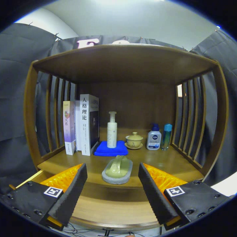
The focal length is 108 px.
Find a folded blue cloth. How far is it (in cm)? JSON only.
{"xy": [111, 150], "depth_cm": 41.0}
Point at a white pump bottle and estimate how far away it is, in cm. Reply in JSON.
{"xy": [112, 130], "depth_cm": 45.4}
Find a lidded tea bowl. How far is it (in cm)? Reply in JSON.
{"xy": [133, 140], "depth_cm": 45.7}
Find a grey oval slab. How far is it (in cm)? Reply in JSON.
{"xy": [115, 179], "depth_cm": 23.0}
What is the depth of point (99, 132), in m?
0.566
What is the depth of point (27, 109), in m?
0.231
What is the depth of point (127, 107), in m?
0.542
